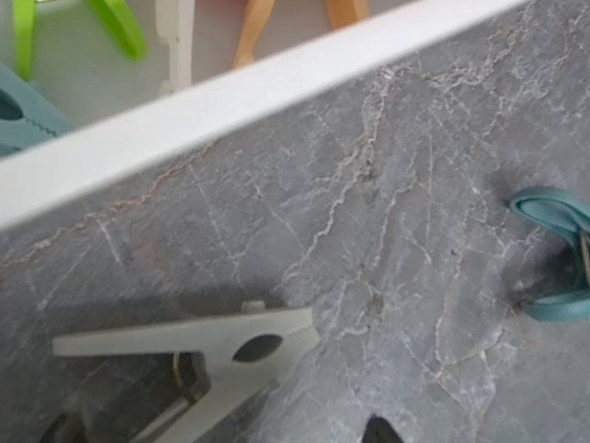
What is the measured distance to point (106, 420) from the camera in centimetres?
10.5

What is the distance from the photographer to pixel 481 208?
16.0cm

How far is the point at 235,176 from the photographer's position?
12.5 centimetres

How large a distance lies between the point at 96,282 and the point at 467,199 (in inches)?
4.23

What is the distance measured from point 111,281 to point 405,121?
0.306ft

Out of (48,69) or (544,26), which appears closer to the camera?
(48,69)

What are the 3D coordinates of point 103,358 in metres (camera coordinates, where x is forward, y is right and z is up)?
(0.106, -0.041, -0.027)

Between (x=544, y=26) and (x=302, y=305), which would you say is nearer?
(x=302, y=305)

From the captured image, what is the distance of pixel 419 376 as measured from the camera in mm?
142

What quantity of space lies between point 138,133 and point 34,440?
0.077 meters

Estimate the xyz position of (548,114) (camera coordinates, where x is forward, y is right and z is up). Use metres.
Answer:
(0.179, 0.082, 0.035)

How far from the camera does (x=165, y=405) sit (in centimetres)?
11.2

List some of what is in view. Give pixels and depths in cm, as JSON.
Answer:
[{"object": "grey peg", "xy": [222, 377], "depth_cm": 11.1}]

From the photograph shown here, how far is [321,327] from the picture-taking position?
0.131 meters

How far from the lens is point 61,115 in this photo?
0.313 ft

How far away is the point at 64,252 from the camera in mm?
105

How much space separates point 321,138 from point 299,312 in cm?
4.4

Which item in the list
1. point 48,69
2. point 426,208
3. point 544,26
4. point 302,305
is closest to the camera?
point 48,69
